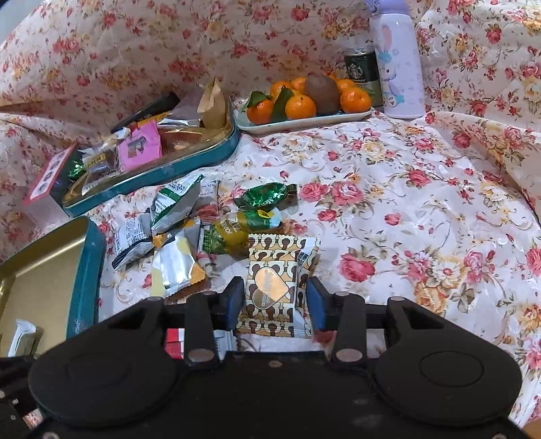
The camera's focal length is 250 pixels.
(1) Estimate the distance from the camera to the spot at pixel (245, 175).
a. 98.0 cm
b. 51.0 cm
c. 188.2 cm
d. 26.6 cm
Solution: d.
(2) For this image, determine the depth of the spot at pixel (125, 81).
a. 5.9 cm
b. 33.0 cm
c. 10.5 cm
d. 18.6 cm
Solution: b.
(3) I wonder if the spot at pixel (469, 328) is further away from the camera than the spot at pixel (148, 48).
a. No
b. Yes
Solution: a.
(4) What distance separates the spot at pixel (125, 81) from the spot at pixel (492, 242)?
a. 90.9 cm
b. 54.0 cm
c. 32.0 cm
d. 153.0 cm
Solution: b.
(5) If I'm looking through this camera, how far away is the spot at pixel (301, 214)?
a. 34.6 cm
b. 21.8 cm
c. 13.7 cm
d. 55.1 cm
Solution: b.
